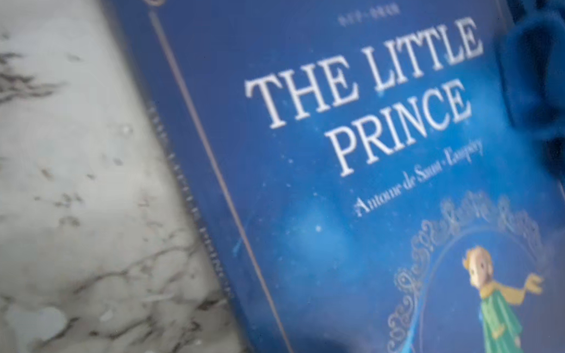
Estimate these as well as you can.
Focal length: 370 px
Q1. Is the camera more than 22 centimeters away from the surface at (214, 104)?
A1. no

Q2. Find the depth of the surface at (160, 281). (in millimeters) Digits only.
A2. 96

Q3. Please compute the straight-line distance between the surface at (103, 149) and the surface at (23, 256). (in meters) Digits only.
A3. 0.028

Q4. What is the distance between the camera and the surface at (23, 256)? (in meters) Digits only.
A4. 0.087

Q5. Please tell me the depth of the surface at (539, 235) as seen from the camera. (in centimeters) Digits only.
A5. 14.3

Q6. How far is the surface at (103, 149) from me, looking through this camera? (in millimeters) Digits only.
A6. 96

